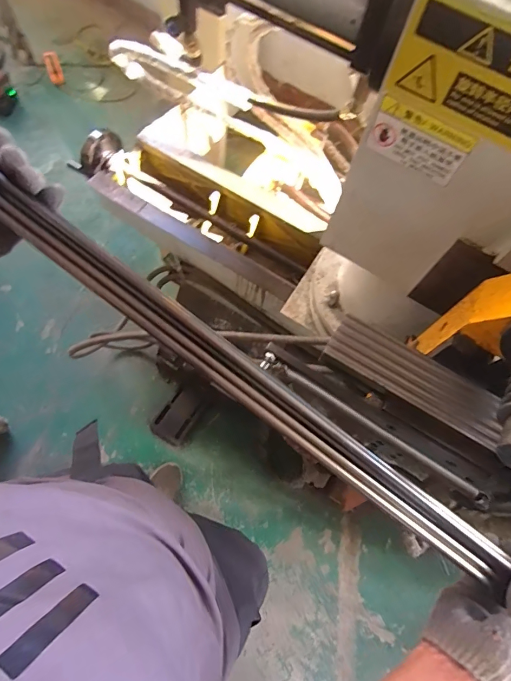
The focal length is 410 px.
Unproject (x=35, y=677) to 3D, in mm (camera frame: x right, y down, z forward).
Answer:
(-105, 162, 198)

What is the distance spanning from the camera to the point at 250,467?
145.5 centimetres

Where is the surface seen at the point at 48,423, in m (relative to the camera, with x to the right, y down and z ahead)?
(-0.747, 0.298, 1.491)

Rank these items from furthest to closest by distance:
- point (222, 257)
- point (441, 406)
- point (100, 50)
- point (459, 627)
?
point (100, 50), point (222, 257), point (441, 406), point (459, 627)

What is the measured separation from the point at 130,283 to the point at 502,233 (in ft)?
1.510

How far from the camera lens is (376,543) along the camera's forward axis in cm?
145.2

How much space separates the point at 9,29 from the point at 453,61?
91.40 inches

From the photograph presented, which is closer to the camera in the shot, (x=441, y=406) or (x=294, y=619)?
(x=441, y=406)

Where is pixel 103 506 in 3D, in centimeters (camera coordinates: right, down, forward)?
(-13.8, 15.0, 37.3)

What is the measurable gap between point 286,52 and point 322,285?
64.99 inches

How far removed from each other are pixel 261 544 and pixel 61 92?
216.1cm

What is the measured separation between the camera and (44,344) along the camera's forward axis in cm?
154.5

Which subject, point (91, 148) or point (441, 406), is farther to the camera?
point (91, 148)

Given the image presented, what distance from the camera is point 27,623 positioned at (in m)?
0.219

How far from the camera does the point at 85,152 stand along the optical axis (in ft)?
3.679

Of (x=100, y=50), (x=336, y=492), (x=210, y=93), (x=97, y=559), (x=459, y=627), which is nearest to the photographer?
(x=97, y=559)

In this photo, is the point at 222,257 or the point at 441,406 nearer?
the point at 441,406

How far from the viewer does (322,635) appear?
1.313 m

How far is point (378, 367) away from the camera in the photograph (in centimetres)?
50.7

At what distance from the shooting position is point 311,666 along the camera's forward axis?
127.4 cm

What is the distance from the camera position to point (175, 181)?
1.205 metres

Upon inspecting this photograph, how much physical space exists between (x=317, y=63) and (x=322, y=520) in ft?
6.941

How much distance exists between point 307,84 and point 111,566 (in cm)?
245.4
